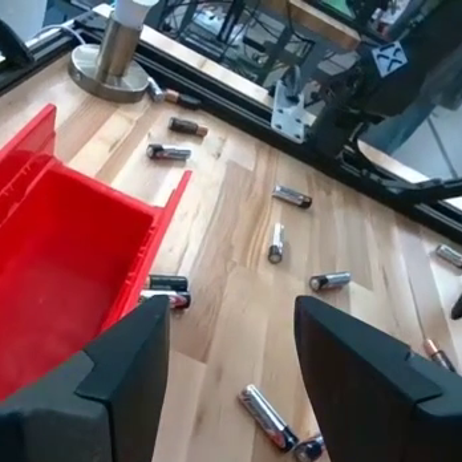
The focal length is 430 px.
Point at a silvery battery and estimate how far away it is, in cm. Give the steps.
Location: (251, 397)
Edges: (243, 389), (292, 448)
Size in the image = √((292 - 243)² + (448 - 389)²) = 77 px
Real size ≈ 5.0 cm
Distance from the camera = focal length · real size / size in the image = 430 · 5.0 / 77 = 27.9 cm
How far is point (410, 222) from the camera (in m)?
0.624
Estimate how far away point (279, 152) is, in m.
0.602
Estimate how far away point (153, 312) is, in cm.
9.3
